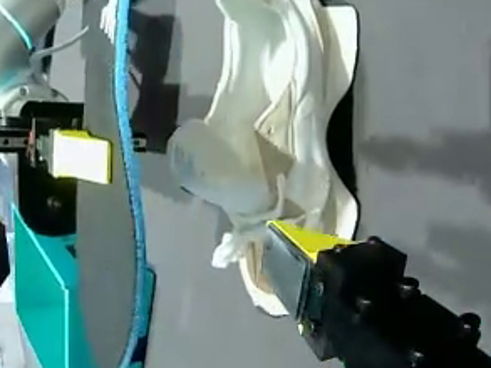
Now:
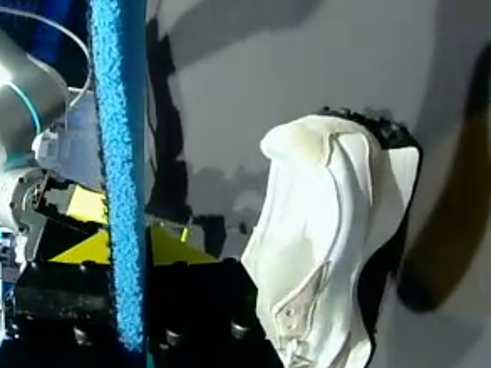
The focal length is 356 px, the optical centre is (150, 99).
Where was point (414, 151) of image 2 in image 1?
[351, 10]
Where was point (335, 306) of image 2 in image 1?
[312, 139]
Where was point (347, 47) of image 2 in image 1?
out of view
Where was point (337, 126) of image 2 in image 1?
out of view
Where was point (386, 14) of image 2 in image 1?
out of view
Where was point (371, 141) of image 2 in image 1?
out of view
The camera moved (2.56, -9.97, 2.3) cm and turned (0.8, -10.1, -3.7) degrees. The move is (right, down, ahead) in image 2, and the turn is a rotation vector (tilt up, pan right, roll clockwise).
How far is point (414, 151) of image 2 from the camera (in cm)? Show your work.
Match in image 1: (351, 10)
Lens distortion: too large to triangulate
Estimated depth: about 20.9 cm
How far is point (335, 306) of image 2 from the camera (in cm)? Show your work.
Match in image 1: (312, 139)
Lens distortion: too large to triangulate
Estimated depth: about 18.4 cm
